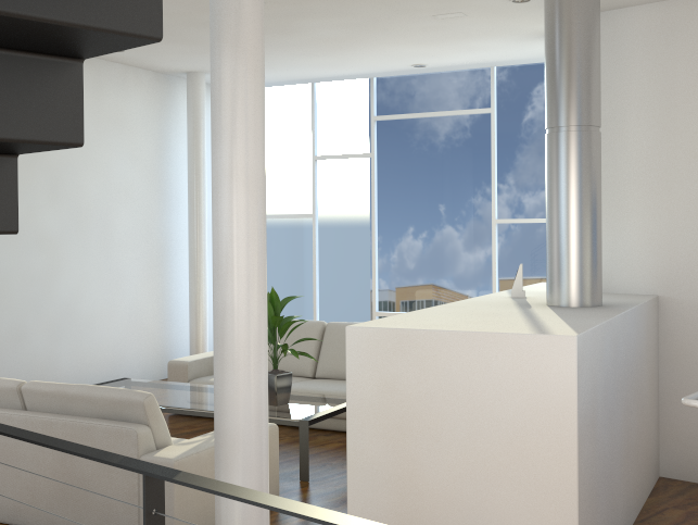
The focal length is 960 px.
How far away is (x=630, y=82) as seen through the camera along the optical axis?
4621mm

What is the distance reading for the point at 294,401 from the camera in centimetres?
494

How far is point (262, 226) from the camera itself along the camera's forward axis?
2582 mm

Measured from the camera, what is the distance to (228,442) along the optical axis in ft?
8.42

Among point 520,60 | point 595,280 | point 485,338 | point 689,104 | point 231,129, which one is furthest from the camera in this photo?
point 520,60

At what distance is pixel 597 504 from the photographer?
3.19 meters

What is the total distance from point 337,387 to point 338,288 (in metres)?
2.51

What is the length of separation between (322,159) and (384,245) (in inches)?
35.7

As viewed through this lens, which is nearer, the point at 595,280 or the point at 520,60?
the point at 595,280

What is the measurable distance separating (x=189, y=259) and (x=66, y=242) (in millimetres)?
1220

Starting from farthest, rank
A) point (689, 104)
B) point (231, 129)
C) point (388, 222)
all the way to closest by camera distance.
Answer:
1. point (388, 222)
2. point (689, 104)
3. point (231, 129)

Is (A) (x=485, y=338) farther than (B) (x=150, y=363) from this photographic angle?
No

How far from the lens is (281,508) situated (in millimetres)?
1583

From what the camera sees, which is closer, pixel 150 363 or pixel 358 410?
pixel 358 410

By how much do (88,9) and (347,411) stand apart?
195cm

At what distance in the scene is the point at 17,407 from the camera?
385cm

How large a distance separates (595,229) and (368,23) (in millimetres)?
2447

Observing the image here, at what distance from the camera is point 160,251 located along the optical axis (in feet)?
24.5

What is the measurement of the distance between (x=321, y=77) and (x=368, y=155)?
745mm

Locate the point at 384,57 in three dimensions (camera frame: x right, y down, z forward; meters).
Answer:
(0.26, -1.48, 6.95)

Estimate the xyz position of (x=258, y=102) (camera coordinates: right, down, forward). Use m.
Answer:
(-0.24, -0.43, 2.56)

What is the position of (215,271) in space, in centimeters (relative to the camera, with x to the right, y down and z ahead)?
(-36, 2, 258)

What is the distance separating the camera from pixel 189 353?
7.85 m
